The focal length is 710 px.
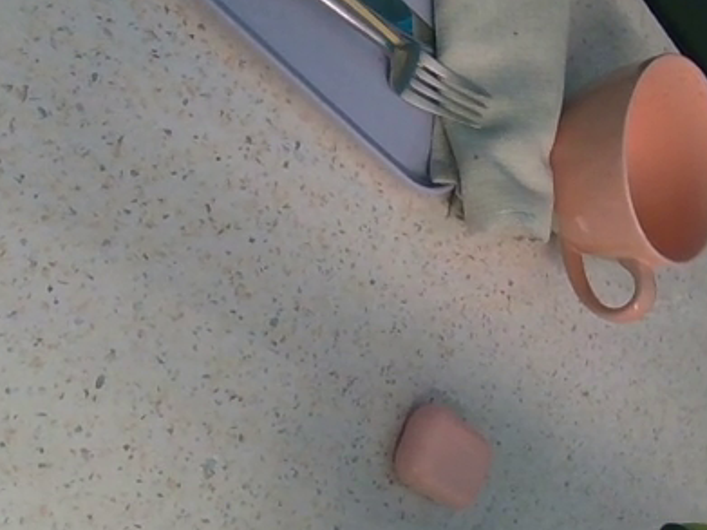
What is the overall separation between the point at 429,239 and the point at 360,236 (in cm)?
4.9

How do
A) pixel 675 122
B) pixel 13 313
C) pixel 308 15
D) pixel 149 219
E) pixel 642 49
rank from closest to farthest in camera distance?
pixel 13 313, pixel 149 219, pixel 308 15, pixel 675 122, pixel 642 49

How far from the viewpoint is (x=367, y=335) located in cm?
36.0

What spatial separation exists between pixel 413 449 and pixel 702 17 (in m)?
0.40

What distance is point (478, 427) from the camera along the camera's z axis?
0.41 meters

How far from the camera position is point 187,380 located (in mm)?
294

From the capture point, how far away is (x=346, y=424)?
0.35 m

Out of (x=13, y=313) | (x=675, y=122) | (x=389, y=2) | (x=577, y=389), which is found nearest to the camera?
(x=13, y=313)

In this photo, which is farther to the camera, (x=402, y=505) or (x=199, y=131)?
(x=402, y=505)

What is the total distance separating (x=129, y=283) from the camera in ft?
0.92

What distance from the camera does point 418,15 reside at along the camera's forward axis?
0.38 metres

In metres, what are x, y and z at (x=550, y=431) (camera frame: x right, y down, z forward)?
(0.126, 0.107, 0.457)

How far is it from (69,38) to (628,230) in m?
0.29

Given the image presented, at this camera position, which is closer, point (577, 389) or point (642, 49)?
point (577, 389)

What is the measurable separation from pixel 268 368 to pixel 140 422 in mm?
65

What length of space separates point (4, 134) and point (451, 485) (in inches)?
10.60

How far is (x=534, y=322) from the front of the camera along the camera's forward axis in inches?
17.65

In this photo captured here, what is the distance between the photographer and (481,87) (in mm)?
387

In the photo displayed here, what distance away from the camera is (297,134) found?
1.100 feet

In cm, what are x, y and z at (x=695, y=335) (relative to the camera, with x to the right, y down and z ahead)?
(27.2, 5.7, 58.1)

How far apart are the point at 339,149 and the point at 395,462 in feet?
0.53

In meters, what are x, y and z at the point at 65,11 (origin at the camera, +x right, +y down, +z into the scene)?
(-0.111, -0.097, 0.266)

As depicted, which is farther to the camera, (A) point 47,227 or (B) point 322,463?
(B) point 322,463
